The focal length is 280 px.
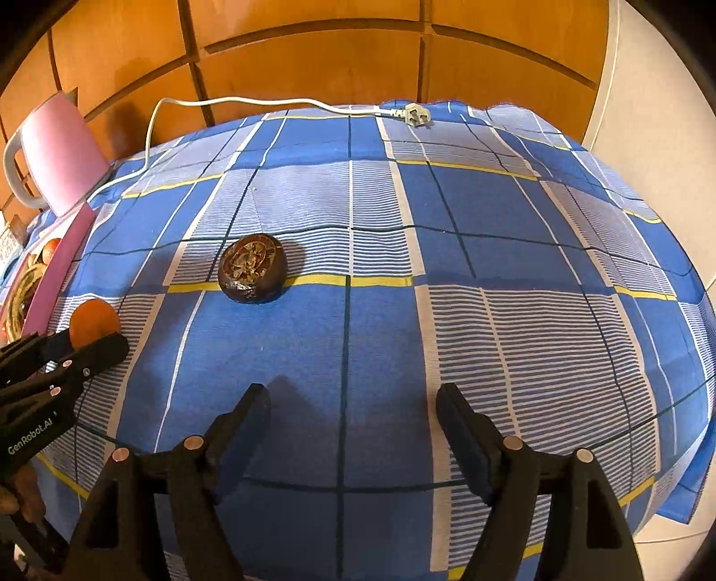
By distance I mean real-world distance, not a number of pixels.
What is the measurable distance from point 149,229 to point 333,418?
0.244 metres

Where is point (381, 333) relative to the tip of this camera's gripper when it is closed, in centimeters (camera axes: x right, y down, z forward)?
(1.4, -2.6, 0.8)

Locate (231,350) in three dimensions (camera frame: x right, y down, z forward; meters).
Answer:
(-0.063, 0.020, 0.134)

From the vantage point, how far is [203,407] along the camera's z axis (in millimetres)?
115

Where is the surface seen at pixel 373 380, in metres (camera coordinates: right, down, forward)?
(0.010, 0.031, 0.123)

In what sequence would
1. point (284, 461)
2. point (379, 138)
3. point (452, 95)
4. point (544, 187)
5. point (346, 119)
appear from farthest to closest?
point (452, 95), point (346, 119), point (379, 138), point (544, 187), point (284, 461)

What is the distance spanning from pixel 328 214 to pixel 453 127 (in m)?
0.272

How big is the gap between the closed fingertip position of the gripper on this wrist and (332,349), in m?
0.021

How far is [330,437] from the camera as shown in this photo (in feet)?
0.355

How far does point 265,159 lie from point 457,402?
287mm

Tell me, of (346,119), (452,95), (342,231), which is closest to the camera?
(342,231)

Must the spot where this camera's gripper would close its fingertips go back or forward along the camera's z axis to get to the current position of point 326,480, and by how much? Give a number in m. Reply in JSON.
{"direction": "back", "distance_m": 0.032}

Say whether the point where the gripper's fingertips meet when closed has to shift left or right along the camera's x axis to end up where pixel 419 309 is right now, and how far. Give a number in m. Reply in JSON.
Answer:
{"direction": "right", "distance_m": 0.035}

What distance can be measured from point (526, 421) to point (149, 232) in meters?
0.320

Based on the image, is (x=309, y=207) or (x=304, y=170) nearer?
(x=309, y=207)

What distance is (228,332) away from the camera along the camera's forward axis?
0.459ft

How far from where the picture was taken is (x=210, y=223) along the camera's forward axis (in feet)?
0.654

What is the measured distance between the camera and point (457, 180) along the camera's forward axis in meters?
0.221

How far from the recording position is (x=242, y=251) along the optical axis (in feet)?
0.476

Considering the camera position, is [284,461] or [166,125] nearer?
[284,461]

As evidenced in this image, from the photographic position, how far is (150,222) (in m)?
0.210

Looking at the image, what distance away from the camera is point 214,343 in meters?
0.136

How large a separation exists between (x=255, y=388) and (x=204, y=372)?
44 millimetres

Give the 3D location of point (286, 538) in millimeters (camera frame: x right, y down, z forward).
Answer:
(-27, 93, 82)

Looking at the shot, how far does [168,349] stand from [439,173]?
0.856 ft

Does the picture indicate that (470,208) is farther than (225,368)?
Yes

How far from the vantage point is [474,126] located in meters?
0.312
